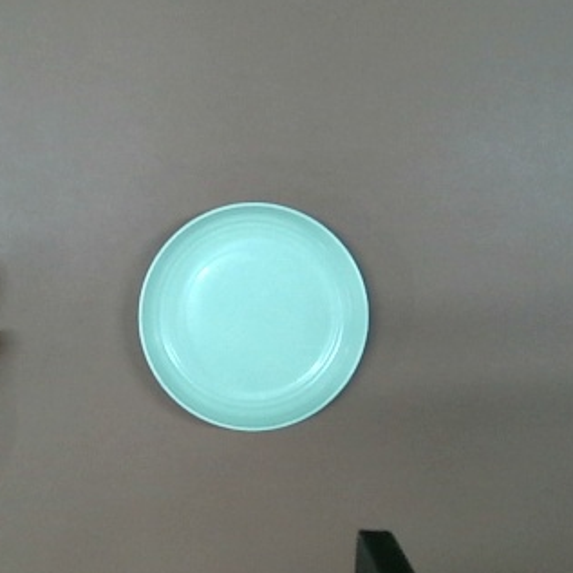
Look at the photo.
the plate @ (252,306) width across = 19.7cm.
